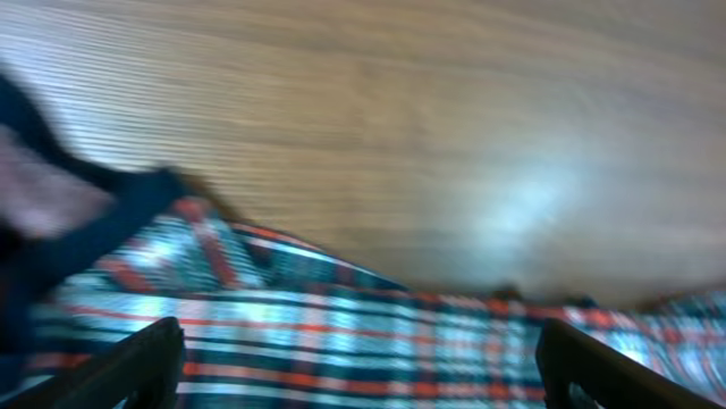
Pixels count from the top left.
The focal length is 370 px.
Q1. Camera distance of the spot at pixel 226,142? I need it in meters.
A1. 0.181 m

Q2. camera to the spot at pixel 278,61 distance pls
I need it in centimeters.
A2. 19.0 cm

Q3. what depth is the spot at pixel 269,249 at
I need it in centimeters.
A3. 18.7 cm

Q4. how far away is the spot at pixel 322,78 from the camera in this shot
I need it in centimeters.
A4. 19.7 cm

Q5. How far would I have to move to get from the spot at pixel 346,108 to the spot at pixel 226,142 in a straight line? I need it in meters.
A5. 0.066 m

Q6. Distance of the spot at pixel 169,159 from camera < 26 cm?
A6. yes

